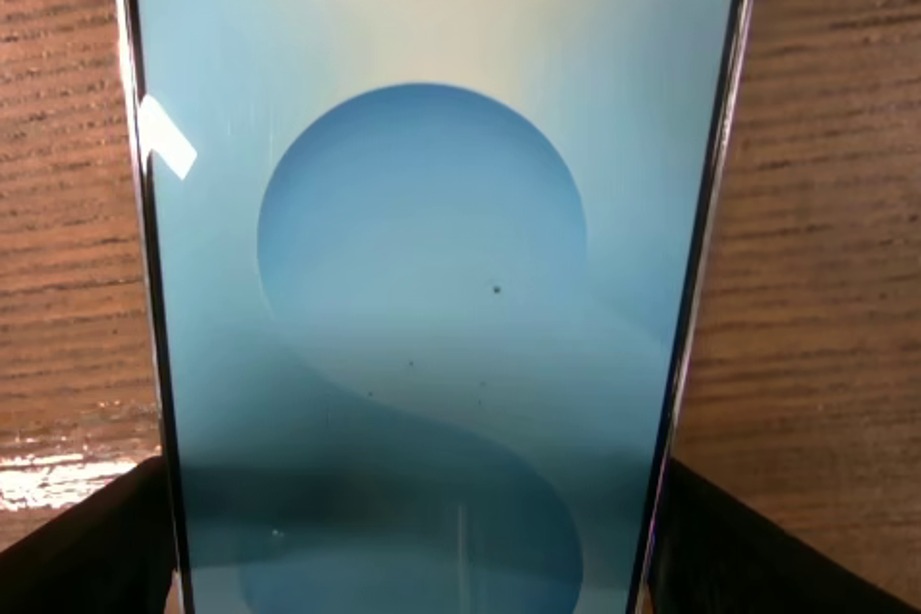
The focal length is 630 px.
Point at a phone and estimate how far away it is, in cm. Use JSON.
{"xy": [433, 89], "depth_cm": 7.6}
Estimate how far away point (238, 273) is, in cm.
8.2
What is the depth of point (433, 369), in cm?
8.6
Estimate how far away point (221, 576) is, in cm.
9.6
